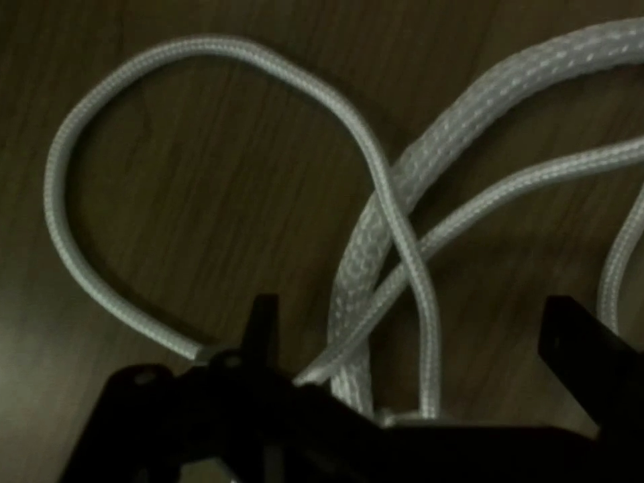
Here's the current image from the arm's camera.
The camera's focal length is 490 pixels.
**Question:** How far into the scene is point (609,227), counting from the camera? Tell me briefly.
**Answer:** Maybe 170 millimeters.

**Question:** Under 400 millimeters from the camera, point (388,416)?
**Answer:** yes

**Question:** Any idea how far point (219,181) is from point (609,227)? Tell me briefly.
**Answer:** Close to 135 millimeters.

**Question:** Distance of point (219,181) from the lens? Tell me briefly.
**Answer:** Approximately 170 millimeters.

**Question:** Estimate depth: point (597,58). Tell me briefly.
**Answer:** Somewhere near 155 millimeters.

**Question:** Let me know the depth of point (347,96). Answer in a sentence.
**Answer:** Point (347,96) sits about 167 millimeters away.

